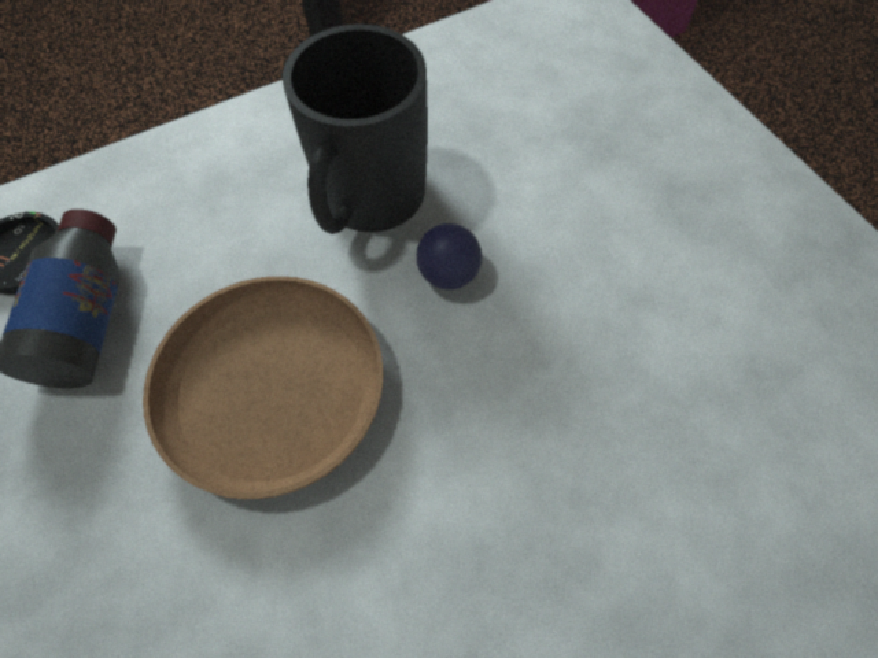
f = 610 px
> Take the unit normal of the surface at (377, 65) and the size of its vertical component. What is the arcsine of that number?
About 0 deg
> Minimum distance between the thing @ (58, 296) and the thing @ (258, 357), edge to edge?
About 3 centimeters
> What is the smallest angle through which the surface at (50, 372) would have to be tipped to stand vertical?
About 0 deg
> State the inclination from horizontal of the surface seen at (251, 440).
About 0 deg
